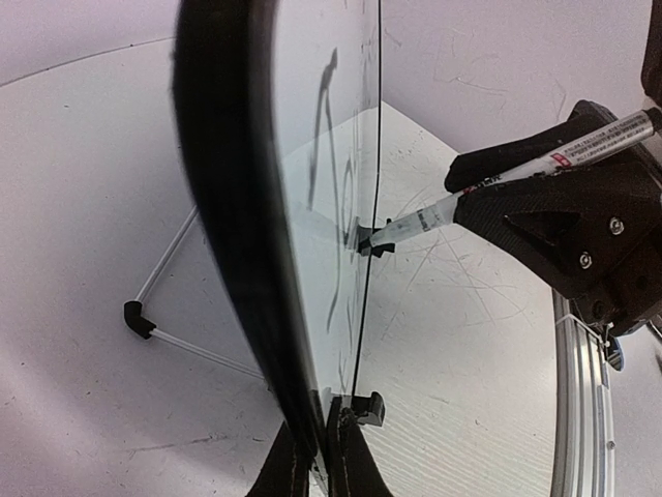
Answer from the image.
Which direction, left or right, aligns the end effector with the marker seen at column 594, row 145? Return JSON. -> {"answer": "right"}
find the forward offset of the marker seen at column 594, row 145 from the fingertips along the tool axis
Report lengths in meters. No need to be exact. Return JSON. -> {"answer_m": 0.04}
